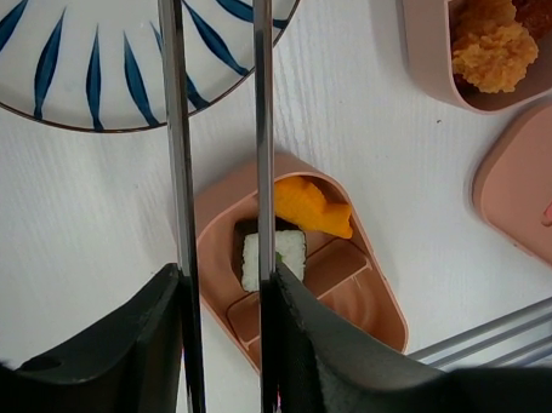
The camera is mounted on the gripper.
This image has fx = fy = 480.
Between the lid and the striped plate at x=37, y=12, which lies closer to the gripper fingers? the striped plate
